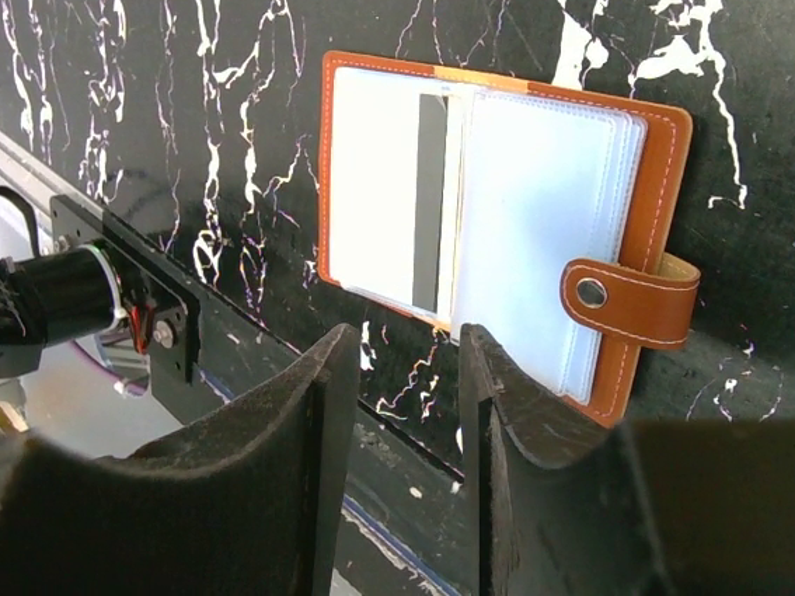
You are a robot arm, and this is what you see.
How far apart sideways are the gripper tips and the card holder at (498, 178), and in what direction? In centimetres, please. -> right by 3.0
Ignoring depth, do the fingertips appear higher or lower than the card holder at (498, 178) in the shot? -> lower
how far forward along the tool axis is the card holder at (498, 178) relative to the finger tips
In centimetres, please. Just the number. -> 7.3
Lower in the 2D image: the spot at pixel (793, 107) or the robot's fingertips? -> the robot's fingertips
